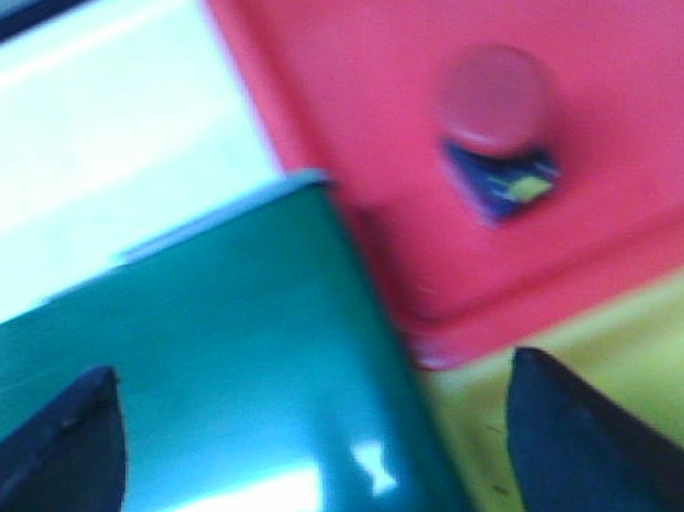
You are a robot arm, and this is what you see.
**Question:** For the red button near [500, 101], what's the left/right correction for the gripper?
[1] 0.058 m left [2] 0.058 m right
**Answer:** [2] 0.058 m right

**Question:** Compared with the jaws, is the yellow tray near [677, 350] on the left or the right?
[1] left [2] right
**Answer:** [2] right

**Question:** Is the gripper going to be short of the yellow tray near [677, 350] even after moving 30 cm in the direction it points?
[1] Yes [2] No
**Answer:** [2] No

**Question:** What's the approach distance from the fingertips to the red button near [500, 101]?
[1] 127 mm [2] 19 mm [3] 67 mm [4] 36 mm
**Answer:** [1] 127 mm

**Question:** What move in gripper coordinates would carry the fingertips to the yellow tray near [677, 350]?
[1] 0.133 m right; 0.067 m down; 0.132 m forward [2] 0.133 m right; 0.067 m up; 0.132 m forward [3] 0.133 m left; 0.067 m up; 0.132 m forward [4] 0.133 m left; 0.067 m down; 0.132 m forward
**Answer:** [1] 0.133 m right; 0.067 m down; 0.132 m forward

